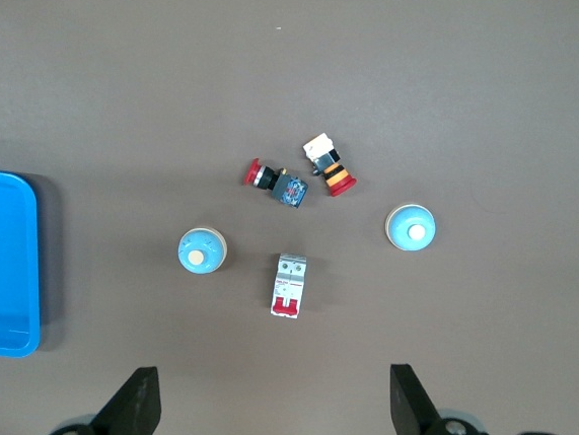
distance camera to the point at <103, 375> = 59.3 cm.
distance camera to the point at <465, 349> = 55.5 cm.
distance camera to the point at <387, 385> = 57.2 cm.
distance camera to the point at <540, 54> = 48.2 cm.
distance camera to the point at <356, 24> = 48.9 cm.
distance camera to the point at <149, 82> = 51.4 cm.
